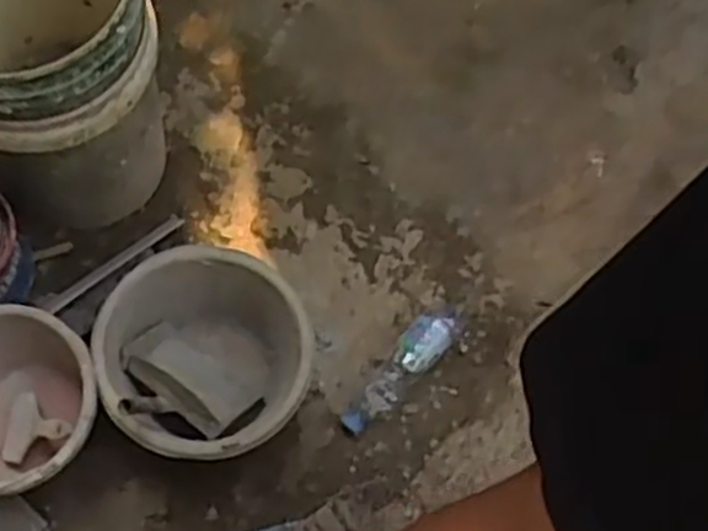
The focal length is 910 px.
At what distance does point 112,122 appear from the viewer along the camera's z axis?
122.6cm

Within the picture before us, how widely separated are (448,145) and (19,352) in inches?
33.46

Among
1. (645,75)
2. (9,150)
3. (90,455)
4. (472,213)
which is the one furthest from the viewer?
(645,75)

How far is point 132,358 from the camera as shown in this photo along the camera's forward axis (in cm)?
128.5

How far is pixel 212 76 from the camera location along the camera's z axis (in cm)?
167.4

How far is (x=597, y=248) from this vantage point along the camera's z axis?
1.594m

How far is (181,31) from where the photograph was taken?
5.959ft

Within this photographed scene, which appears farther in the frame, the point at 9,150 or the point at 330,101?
the point at 330,101

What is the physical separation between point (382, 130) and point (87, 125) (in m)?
0.617

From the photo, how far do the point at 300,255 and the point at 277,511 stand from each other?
16.92 inches

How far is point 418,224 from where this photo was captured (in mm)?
1590

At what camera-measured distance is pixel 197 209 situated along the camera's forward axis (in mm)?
1588

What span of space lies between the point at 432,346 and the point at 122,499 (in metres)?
0.532

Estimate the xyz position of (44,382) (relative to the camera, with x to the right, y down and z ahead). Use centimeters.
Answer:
(-48.3, 18.4, 140.0)

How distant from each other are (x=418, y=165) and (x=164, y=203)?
465mm

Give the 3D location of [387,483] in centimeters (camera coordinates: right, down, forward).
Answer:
(5.2, 33.5, 140.1)

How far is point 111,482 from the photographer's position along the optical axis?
136.0 centimetres

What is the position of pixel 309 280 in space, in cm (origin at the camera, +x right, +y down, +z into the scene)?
(-7.6, 2.6, 153.9)

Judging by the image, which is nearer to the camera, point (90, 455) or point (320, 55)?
point (90, 455)

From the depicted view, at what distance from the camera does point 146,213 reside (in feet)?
5.166

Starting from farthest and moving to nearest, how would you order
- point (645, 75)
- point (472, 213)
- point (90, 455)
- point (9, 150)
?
1. point (645, 75)
2. point (472, 213)
3. point (90, 455)
4. point (9, 150)

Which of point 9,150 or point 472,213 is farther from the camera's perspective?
point 472,213

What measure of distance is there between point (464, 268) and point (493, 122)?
343 mm
